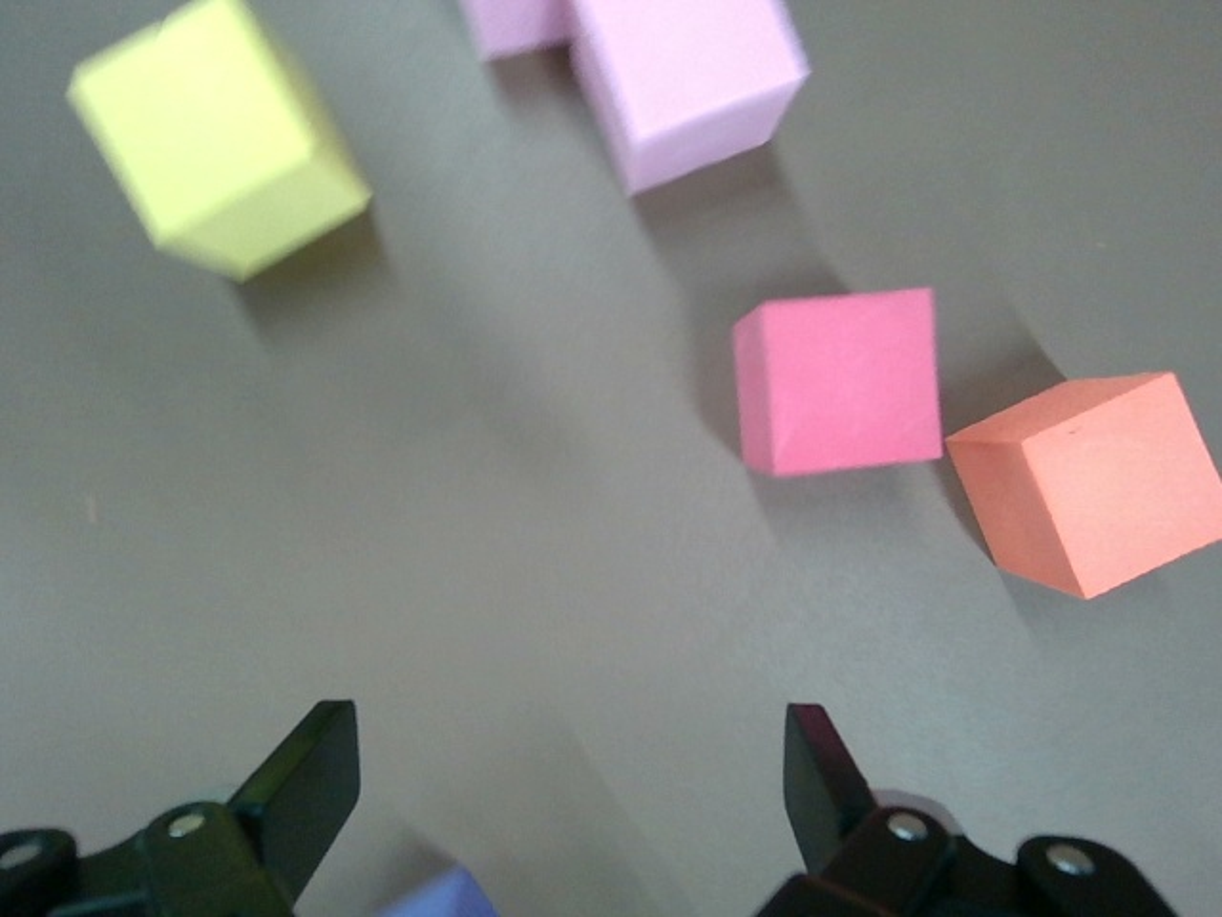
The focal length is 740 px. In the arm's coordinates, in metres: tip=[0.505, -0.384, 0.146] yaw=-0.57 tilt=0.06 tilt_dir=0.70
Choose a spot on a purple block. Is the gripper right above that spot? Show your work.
Purple block: pixel (690, 81)
Spot straight below the gripper: (587, 600)
Gap right in the image ≈ 0.039 m
Gap up in the image ≈ 0.189 m
Image right, in the arm's axes = (cos(yaw), sin(yaw)) = (cos(-0.57), sin(-0.57)) = (0.842, -0.540)
Image up, in the arm's axes = (-sin(yaw), cos(yaw)) = (0.540, 0.842)
Move = gap right × image right + gap up × image up = 0.039 × (0.842, -0.540) + 0.189 × (0.540, 0.842) = (0.135, 0.138) m
Target = tip + move = (0.505, -0.384) + (0.135, 0.138) = (0.640, -0.246) m
Distance to move = √(0.135² + 0.138²) = 0.193 m
Lined up (within 0.02 m)? 0.193 ≥ 0.02, so no
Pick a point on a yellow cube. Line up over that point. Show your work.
Yellow cube: pixel (218, 142)
Spot straight below the gripper: (587, 600)
Gap right in the image ≈ -0.120 m
Gap up in the image ≈ 0.171 m
Image right, in the arm's axes = (cos(yaw), sin(yaw)) = (cos(-0.57), sin(-0.57)) = (0.842, -0.540)
Image up, in the arm's axes = (-sin(yaw), cos(yaw)) = (0.540, 0.842)
Move = gap right × image right + gap up × image up = -0.120 × (0.842, -0.540) + 0.171 × (0.540, 0.842) = (-0.009, 0.209) m
Target = tip + move = (0.505, -0.384) + (-0.009, 0.209) = (0.496, -0.175) m
Distance to move = √((-0.009)² + 0.209²) = 0.209 m
Lined up to begin with (within 0.02 m)? 0.209 ≥ 0.02, so no
